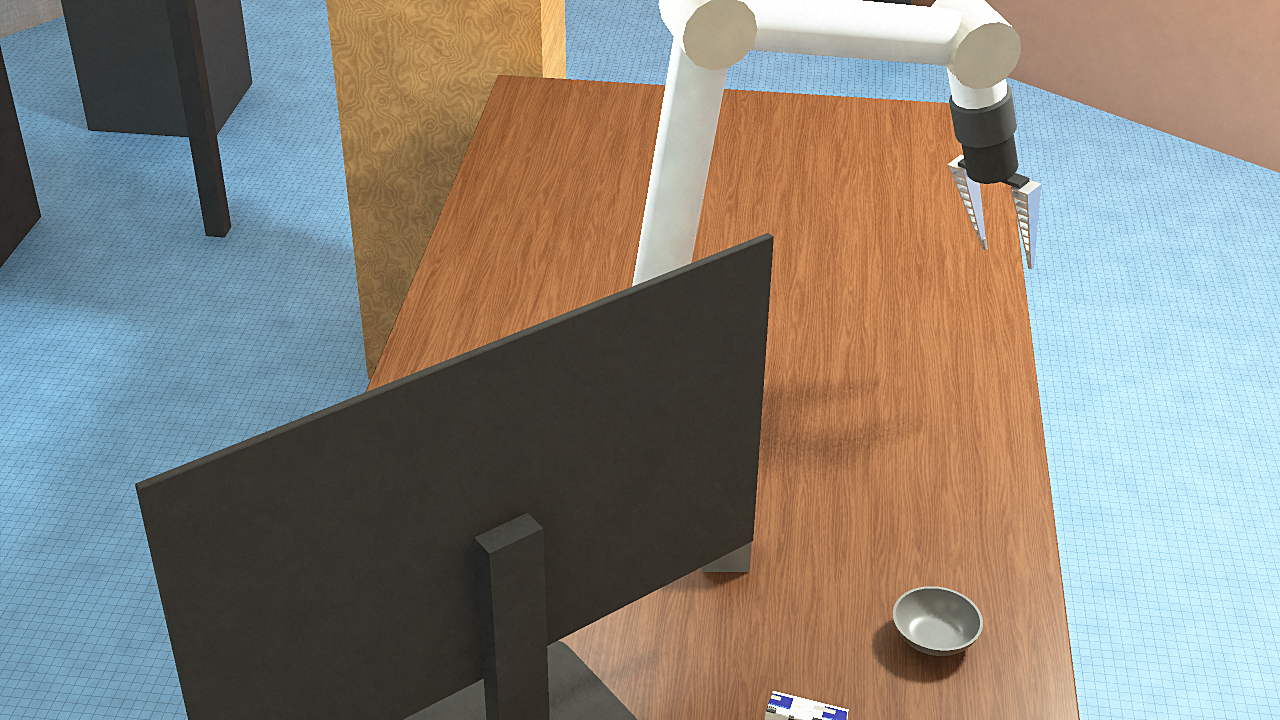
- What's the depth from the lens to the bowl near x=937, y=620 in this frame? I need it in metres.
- around 1.73 m
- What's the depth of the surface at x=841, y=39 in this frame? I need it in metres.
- around 1.71 m
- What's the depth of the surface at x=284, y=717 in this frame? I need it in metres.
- around 1.39 m
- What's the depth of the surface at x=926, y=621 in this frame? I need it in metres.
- around 1.73 m
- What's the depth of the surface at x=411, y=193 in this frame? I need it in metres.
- around 2.95 m
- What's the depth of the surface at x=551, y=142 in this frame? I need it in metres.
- around 2.57 m
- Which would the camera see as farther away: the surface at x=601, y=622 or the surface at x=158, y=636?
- the surface at x=158, y=636
